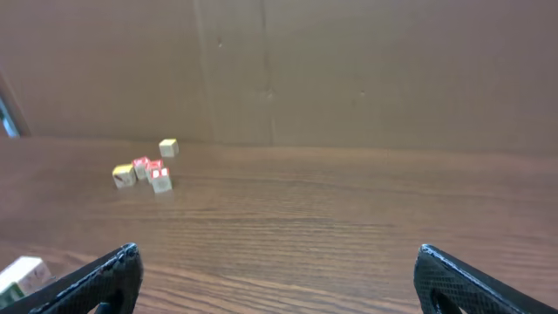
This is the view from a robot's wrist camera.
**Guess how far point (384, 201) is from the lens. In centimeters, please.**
It's about 43.3 centimeters away.

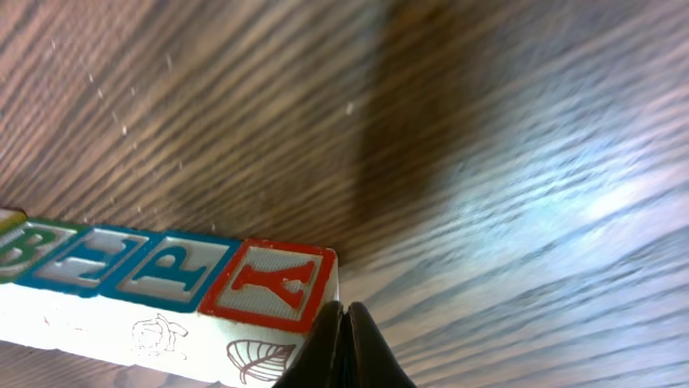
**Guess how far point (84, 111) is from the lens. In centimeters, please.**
It's about 9.8 centimeters away.

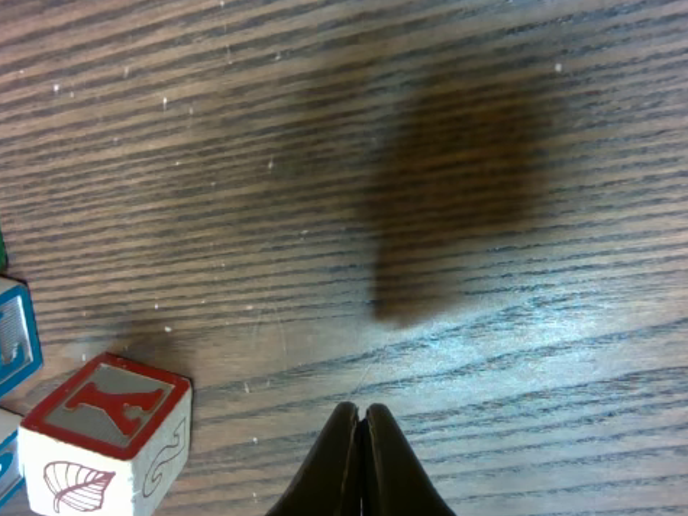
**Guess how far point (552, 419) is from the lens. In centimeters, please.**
It's about 11.4 centimeters away.

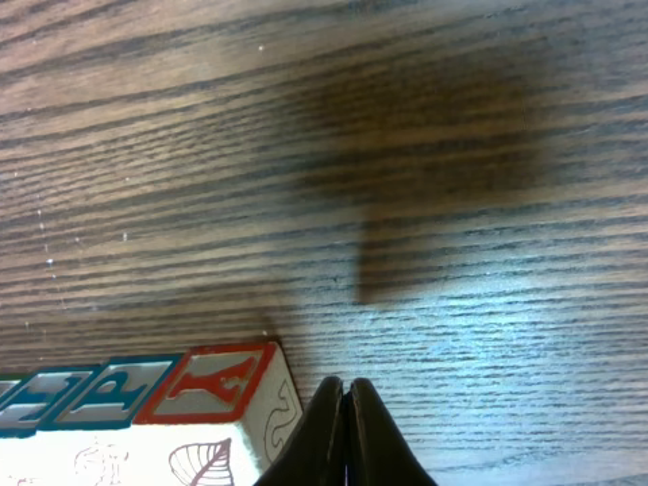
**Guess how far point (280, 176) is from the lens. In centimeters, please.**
It's about 10.3 centimeters away.

